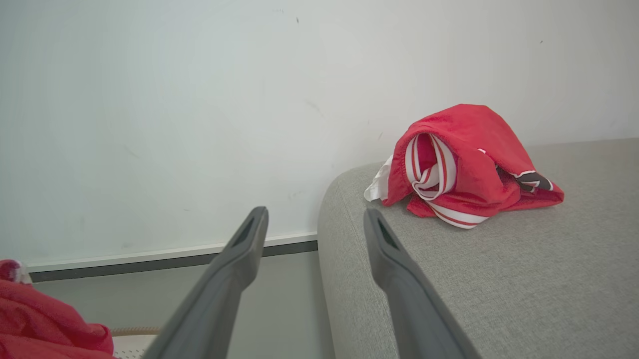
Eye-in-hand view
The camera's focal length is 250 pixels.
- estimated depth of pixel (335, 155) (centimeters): 60.8
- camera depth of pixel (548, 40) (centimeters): 51.2
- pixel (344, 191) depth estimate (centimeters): 42.0
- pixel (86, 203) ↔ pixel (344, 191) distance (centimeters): 65.1
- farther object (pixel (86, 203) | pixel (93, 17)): pixel (86, 203)
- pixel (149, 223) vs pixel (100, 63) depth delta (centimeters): 19.6
